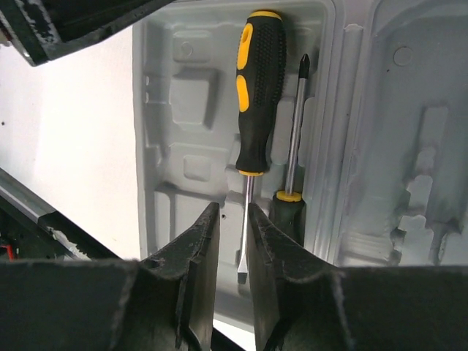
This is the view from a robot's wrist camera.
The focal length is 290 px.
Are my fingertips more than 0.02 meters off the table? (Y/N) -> Y
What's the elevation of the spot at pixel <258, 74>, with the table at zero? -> 0.025 meters
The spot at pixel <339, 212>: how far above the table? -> 0.022 meters
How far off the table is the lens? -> 0.171 meters
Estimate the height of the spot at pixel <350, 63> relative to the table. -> 0.021 meters
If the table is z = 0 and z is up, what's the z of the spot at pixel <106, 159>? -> 0.000 meters
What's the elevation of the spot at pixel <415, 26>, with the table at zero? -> 0.000 meters
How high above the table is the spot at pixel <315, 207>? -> 0.023 meters
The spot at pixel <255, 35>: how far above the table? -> 0.025 meters
